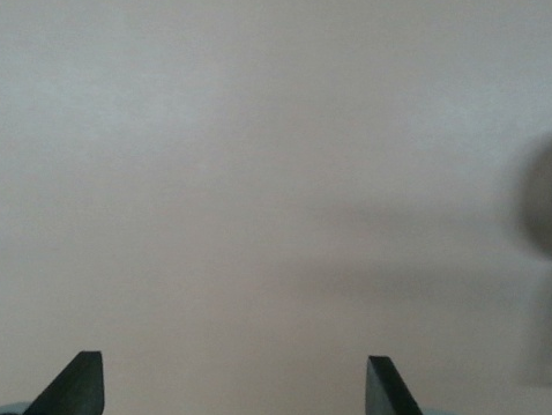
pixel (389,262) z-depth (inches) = 24
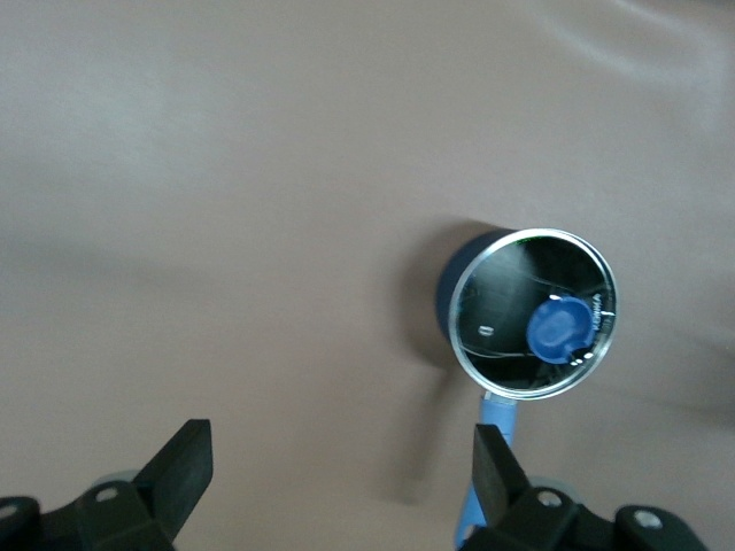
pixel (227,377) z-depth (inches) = 20
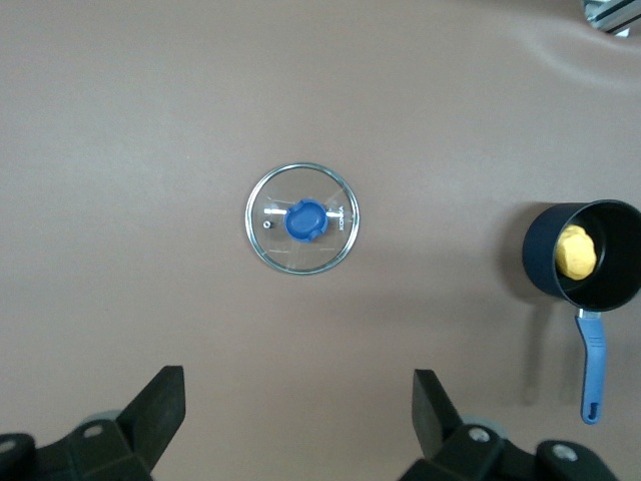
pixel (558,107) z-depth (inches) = 25
